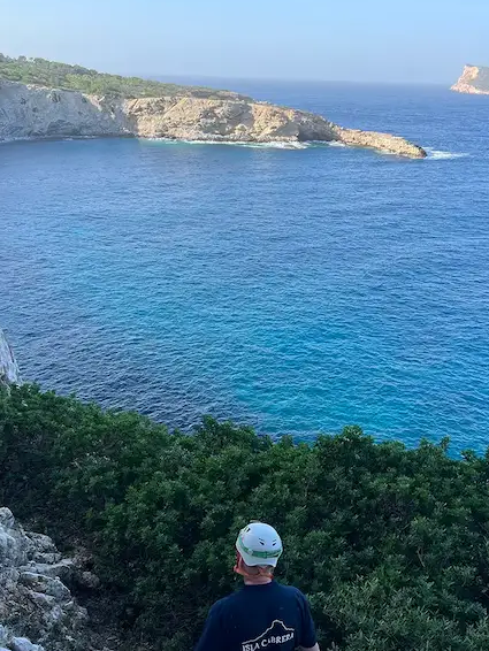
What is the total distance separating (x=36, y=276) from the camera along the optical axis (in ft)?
173

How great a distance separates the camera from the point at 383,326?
44.3 metres

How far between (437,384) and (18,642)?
31.1 metres

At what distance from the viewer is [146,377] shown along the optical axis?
3674 centimetres

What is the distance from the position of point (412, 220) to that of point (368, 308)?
2666cm

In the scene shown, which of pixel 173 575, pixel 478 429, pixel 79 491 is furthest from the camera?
pixel 478 429

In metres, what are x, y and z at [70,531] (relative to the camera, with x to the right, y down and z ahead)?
(-4.02, 4.78, 14.27)

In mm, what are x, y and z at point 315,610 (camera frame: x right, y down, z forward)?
(1153, 4600, 9882)

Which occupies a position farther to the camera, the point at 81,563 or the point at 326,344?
the point at 326,344

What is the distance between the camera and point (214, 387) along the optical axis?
36.0 m

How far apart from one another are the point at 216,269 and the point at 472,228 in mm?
29607

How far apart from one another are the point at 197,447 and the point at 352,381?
70.8 ft

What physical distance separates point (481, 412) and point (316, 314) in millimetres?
15770

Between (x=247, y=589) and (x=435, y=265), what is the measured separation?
53.9 m

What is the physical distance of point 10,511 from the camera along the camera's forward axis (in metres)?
13.9

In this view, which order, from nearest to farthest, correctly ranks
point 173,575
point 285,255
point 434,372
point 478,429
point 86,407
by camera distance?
point 173,575
point 86,407
point 478,429
point 434,372
point 285,255

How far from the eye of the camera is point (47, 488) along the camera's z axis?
50.0ft

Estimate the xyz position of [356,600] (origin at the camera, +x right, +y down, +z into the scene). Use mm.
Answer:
(1761, 4348, 9648)

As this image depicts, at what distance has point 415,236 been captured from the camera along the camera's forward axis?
2521 inches

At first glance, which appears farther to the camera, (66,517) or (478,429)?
(478,429)

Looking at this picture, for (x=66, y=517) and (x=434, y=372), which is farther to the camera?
(x=434, y=372)

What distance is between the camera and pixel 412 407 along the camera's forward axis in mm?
33875

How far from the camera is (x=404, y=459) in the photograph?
14730mm
